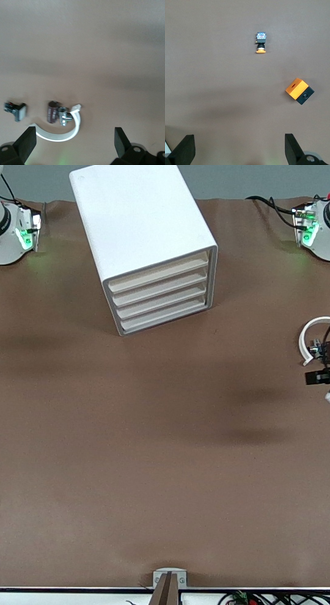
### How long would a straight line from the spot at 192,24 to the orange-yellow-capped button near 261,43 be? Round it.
Somewhere around 0.28 m.

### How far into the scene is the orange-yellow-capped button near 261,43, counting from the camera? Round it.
0.59 m.

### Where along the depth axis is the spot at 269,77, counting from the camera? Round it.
0.63 m.

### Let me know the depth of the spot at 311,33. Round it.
Estimated at 0.60 m.

